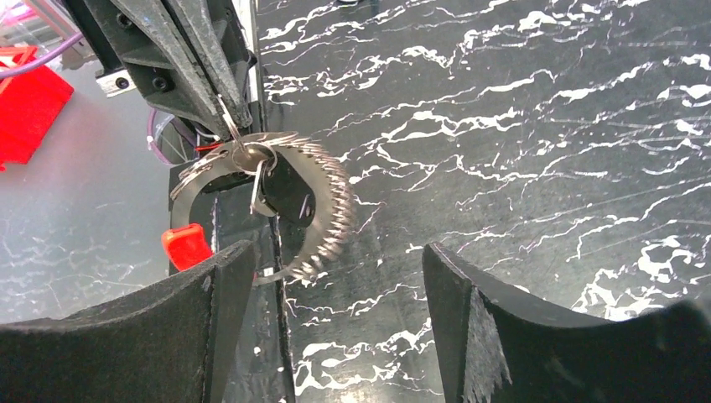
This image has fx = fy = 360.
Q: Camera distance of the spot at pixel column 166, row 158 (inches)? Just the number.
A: 19
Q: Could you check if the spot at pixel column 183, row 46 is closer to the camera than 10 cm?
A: no
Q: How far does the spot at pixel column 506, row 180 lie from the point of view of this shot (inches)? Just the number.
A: 14
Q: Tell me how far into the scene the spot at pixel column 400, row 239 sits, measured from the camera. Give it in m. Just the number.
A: 0.35
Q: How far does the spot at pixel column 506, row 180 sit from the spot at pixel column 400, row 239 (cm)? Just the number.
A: 12
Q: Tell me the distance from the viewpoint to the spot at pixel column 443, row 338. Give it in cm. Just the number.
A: 12
